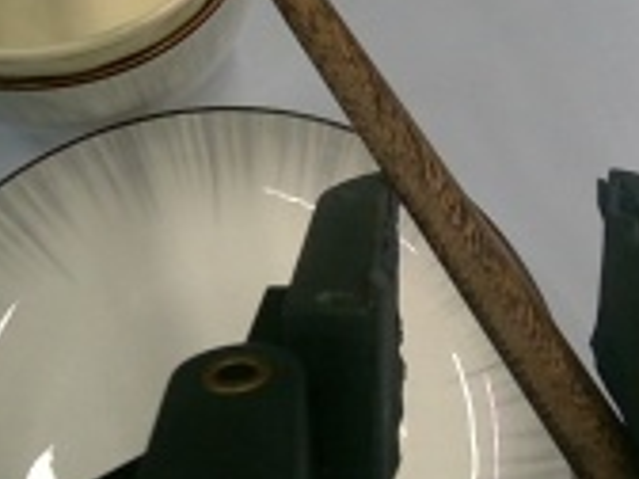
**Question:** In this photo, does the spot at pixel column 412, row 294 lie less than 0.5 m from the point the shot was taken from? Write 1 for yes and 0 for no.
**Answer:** 1

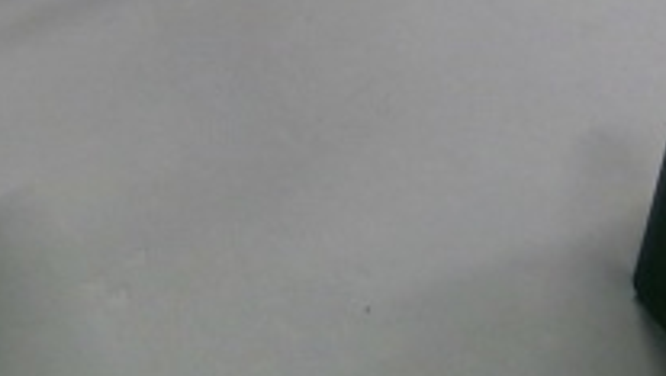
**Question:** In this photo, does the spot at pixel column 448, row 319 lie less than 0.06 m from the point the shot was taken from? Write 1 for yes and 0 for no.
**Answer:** 0

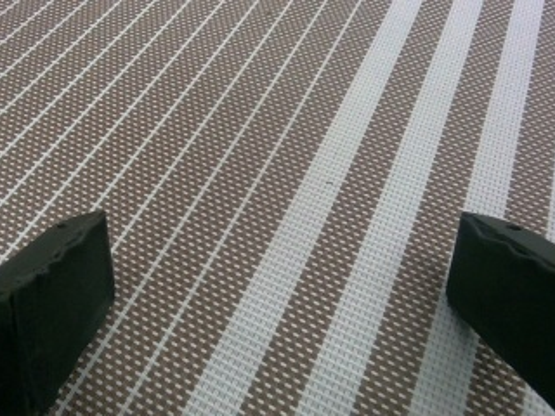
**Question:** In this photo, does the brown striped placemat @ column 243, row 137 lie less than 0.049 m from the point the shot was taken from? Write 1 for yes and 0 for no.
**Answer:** 0

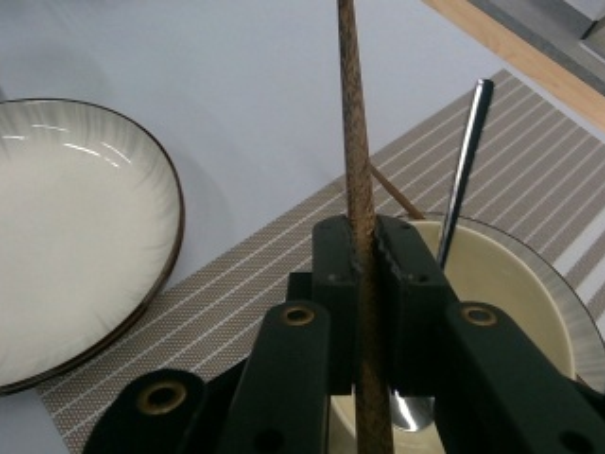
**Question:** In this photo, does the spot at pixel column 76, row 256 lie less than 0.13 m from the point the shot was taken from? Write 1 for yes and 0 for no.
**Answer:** 0

